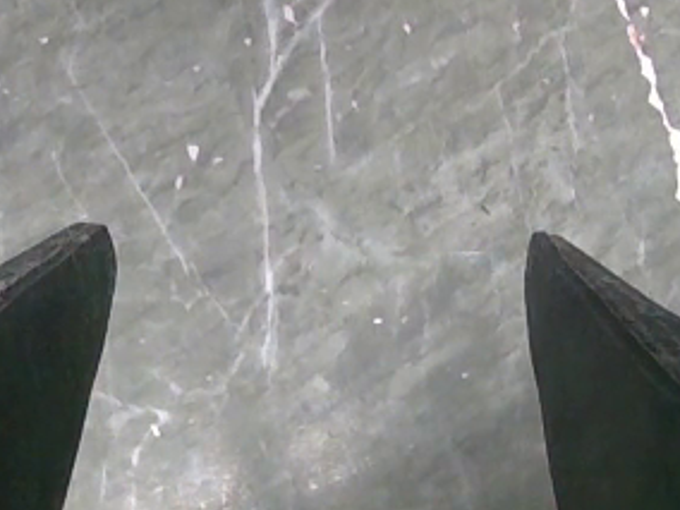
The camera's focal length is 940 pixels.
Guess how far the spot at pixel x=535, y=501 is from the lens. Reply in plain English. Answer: The z-distance from the camera to the spot at pixel x=535, y=501 is 0.415 metres.
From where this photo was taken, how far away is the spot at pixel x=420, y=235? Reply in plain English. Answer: The estimated depth of the spot at pixel x=420, y=235 from the camera is 0.391 metres.
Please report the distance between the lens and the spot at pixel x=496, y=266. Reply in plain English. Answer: From the viewpoint of this photo, the spot at pixel x=496, y=266 is 0.398 metres away.
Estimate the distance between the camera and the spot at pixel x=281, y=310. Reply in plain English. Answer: The spot at pixel x=281, y=310 appears at a camera distance of 0.387 metres.
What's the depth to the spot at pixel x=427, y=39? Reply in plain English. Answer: The spot at pixel x=427, y=39 is at a depth of 0.381 metres.
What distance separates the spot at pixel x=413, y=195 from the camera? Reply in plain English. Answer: From the lens, the spot at pixel x=413, y=195 is about 0.389 metres away.
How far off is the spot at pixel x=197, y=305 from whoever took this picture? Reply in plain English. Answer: From where the picture was taken, the spot at pixel x=197, y=305 is about 0.381 metres away.
